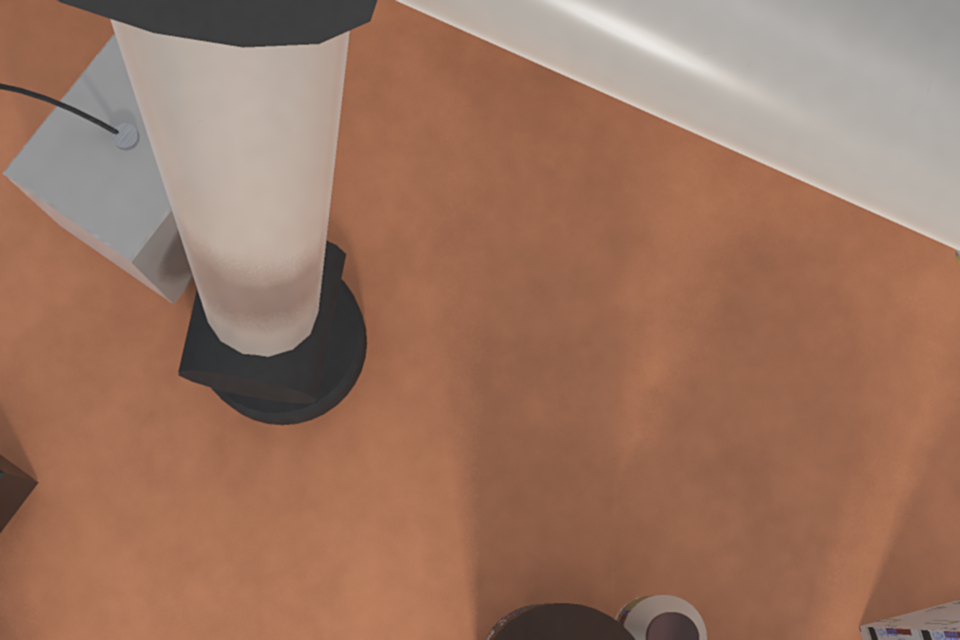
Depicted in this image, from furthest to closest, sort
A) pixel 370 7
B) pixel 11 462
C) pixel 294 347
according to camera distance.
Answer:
pixel 11 462 > pixel 294 347 > pixel 370 7

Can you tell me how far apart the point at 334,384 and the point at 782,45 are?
2.127 feet

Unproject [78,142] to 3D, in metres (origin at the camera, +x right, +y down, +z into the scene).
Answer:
(-0.251, -0.111, 0.830)

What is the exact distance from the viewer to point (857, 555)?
2.940 feet

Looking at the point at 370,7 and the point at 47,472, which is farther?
the point at 47,472

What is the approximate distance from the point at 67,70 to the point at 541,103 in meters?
0.346

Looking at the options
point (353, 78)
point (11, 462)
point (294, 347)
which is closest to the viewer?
point (294, 347)

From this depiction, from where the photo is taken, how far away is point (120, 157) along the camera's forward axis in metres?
0.828

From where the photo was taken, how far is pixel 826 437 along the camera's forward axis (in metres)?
0.913

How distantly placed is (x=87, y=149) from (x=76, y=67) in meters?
0.168

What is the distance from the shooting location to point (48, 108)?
3.160 feet

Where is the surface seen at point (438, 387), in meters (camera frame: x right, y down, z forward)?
(-0.029, 0.047, 0.920)

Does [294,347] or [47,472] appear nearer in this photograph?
[294,347]

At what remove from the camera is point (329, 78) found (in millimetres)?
384

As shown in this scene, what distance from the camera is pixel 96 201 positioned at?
0.822 m

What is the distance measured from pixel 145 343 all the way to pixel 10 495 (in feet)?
0.444

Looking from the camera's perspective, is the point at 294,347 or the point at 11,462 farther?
the point at 11,462

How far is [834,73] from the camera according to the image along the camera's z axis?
10.57 inches

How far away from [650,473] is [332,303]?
25.2 centimetres

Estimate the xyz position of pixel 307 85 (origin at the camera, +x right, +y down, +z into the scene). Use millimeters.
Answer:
(-48, -65, 371)

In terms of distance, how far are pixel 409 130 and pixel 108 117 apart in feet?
0.727

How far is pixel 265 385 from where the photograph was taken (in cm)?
79.7

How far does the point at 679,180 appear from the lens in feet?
3.123
